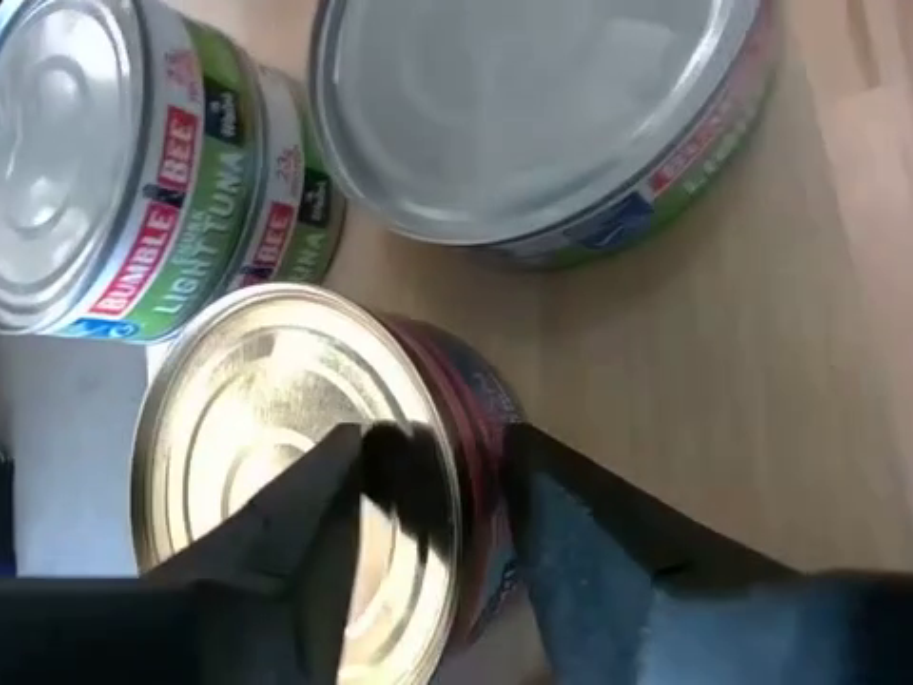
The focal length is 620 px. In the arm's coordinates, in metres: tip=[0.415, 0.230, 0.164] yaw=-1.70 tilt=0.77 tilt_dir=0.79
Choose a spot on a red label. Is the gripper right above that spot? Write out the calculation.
Red label: at (470, 392)
Going straight down, the gripper lands at: (441, 455)
Error right in the image ≈ 0.006 m
Error up in the image ≈ 0.011 m
Image right, in the arm's axes = (cos(yaw), sin(yaw)) = (cos(-1.70), sin(-1.70)) = (-0.129, -0.992)
Image up, in the arm's axes = (-sin(yaw), cos(yaw)) = (0.992, -0.129)
Move = error right × image right + error up × image up = 0.006 × (-0.129, -0.992) + 0.011 × (0.992, -0.129) = (0.010, -0.007) m
Target = tip + move = (0.415, 0.230) + (0.010, -0.007) = (0.425, 0.223) m
Distance to move = √(0.010² + (-0.007)²) = 0.012 m
Lined up (within 0.02 m)? 0.012 < 0.02, so yes
